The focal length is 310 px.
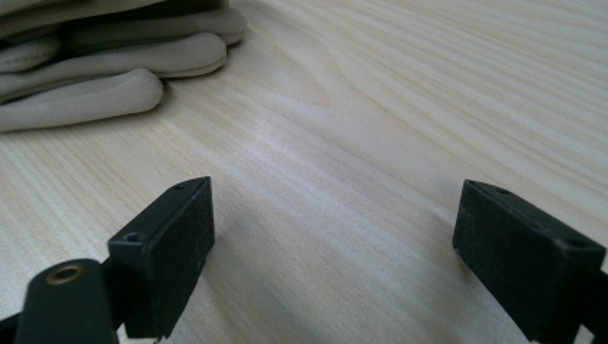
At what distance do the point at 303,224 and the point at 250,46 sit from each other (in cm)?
9.3

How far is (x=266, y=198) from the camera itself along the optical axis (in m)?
0.113

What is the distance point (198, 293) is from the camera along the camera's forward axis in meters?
0.099

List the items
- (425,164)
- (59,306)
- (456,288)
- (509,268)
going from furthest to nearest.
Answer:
(425,164) > (456,288) > (509,268) > (59,306)

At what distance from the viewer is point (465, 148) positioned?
0.124 metres

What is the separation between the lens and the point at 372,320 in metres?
0.094

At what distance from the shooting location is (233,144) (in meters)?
0.124

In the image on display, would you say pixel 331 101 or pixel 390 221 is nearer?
pixel 390 221

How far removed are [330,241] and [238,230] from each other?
3.2cm

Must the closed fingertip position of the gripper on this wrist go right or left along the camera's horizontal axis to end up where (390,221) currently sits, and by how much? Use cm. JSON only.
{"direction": "right", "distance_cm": 2.2}

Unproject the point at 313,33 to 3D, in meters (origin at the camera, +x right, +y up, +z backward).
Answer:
(0.005, 0.069, -0.155)

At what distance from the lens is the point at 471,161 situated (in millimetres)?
121

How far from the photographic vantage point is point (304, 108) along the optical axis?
0.133 m

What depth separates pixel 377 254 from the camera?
0.104 m

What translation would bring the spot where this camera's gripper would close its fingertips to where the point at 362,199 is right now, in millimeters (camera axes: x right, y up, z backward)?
(12, -4, -1)

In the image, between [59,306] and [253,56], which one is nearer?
[59,306]

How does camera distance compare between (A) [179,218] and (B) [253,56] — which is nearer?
(A) [179,218]

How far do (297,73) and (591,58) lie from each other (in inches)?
5.45

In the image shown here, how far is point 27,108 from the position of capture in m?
0.124

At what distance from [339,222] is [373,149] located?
0.111 feet

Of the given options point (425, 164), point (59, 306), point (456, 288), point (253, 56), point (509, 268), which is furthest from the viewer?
point (253, 56)

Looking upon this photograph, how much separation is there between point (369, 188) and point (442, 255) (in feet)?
0.109

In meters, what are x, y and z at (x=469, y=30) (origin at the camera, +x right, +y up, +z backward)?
(0.084, 0.071, -0.156)

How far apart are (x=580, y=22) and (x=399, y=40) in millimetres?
94

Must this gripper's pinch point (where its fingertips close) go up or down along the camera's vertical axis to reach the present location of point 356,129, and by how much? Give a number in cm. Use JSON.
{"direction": "up", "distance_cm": 2.4}

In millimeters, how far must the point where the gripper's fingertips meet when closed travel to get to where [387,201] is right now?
22

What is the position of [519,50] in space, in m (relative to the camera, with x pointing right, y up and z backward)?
(0.104, 0.058, -0.149)
